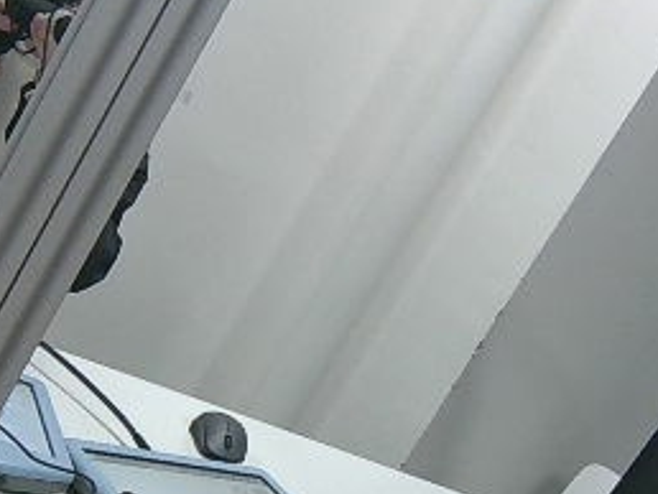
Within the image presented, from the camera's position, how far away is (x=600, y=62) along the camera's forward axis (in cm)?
254.9

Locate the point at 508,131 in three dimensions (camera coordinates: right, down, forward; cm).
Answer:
(40.1, -25.6, 266.8)

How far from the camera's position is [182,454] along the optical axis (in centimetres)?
138.1

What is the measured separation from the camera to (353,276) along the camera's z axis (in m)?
2.859

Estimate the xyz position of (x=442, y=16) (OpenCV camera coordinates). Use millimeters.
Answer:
(266, -533, 2834)

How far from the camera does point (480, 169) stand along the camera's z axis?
8.841 feet

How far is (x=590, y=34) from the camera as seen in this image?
2.588 metres

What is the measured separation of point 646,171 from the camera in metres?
2.577

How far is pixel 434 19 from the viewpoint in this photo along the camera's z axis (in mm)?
2830

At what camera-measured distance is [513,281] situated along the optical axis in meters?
2.542

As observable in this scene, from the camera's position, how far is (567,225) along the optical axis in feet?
8.318
